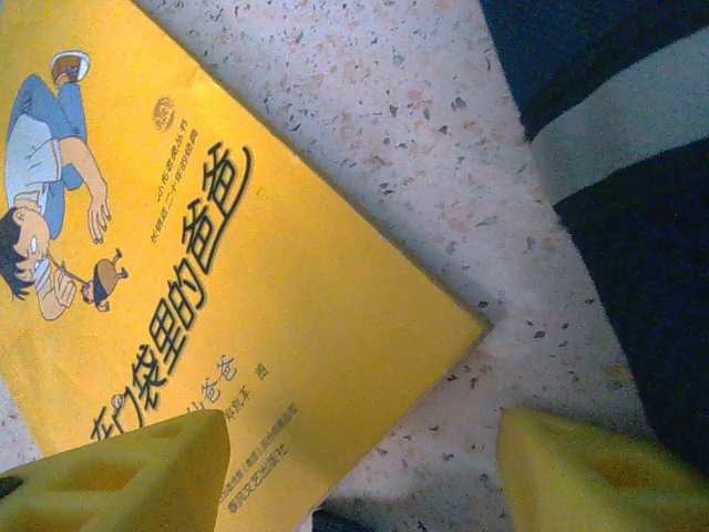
If you stretched a string from point 222,48 straight to point 386,389, how long would it be?
=> Close to 116mm.
Need depth of point 386,389 from the camera.
=> The camera is 98mm from point 386,389.
Need to know how much deeper point 23,285 is than point 222,48.
=> My estimate is 26mm.
Which is the far one, point 575,490 or point 369,292?
=> That's point 369,292.
So how far away from us is point 209,364 in this picture?
=> Roughly 122mm.
